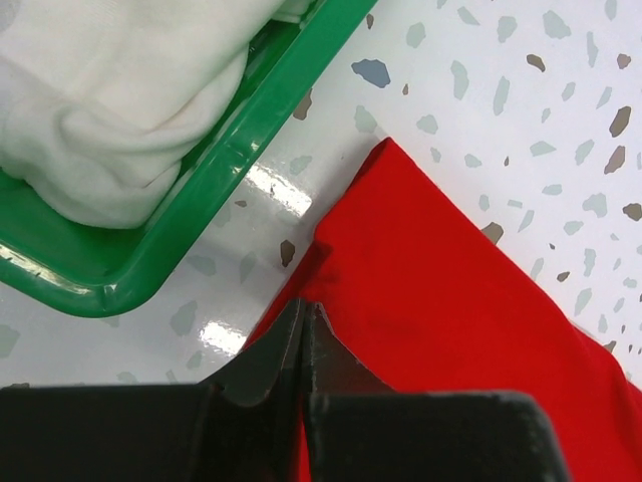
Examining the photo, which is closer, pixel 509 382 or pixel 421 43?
pixel 421 43

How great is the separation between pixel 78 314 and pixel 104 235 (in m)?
0.037

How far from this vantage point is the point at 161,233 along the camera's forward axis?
106 mm

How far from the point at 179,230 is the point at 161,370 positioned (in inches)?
3.81

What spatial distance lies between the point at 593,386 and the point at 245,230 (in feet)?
0.813

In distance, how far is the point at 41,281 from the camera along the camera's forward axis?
0.099 metres

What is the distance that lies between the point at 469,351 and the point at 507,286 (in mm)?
43

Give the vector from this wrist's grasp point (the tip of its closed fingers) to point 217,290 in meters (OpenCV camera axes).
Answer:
(-0.042, -0.003, 0.028)

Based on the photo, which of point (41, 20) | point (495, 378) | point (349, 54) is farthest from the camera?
point (495, 378)

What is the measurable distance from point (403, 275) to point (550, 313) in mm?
101

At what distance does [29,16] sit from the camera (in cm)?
11.6

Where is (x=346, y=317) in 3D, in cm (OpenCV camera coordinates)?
(1.0, 3.7, 19.6)

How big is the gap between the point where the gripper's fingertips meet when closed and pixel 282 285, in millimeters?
40

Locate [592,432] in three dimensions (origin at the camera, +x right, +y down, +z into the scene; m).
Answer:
(0.183, 0.130, 0.268)

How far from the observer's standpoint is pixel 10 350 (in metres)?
0.155

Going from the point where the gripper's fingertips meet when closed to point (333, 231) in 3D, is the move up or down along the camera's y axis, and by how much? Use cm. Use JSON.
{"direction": "up", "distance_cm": 3.0}

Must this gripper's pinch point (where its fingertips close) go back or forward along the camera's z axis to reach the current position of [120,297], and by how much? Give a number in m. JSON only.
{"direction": "back", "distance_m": 0.043}

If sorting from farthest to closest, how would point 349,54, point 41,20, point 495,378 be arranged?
point 495,378
point 349,54
point 41,20

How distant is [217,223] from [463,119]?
134mm

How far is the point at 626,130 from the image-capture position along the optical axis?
0.238 m

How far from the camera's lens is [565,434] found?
0.261 m

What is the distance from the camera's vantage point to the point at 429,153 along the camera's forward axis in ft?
0.647

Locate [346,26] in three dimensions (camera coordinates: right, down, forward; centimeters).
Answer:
(0.5, -6.2, 11.2)

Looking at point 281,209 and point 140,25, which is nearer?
point 140,25

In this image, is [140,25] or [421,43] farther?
[421,43]

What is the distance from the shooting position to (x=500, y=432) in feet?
0.102

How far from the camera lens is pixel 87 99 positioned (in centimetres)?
13.0
